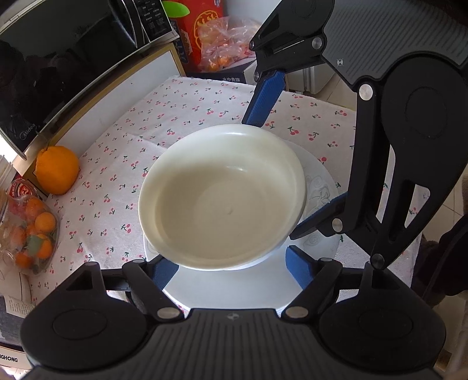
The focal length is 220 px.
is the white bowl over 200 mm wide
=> no
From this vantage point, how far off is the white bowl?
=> 169 mm
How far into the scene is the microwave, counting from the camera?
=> 273 mm
